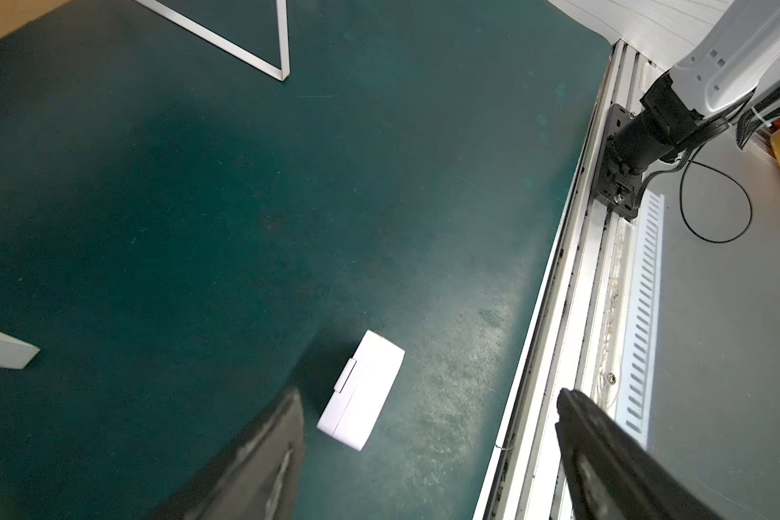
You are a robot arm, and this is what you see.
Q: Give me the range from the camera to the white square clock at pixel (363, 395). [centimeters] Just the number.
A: 19.7
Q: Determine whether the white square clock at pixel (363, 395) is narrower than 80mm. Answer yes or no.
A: Yes.
